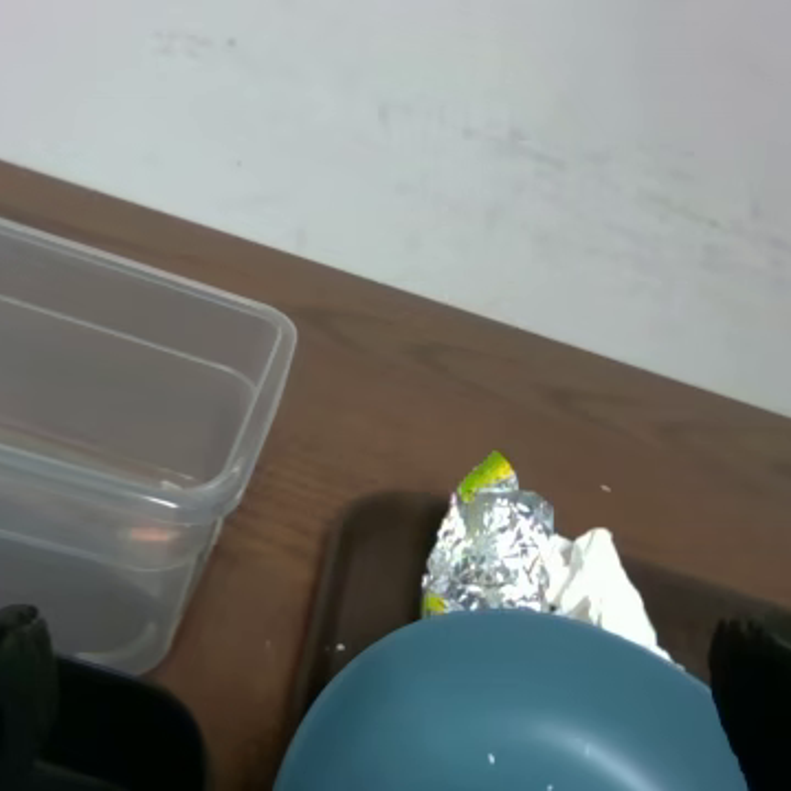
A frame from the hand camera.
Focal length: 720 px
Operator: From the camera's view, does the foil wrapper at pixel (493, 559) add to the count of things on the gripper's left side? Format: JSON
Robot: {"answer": "no"}
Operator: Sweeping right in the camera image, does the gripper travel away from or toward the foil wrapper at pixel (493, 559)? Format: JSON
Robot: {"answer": "toward"}
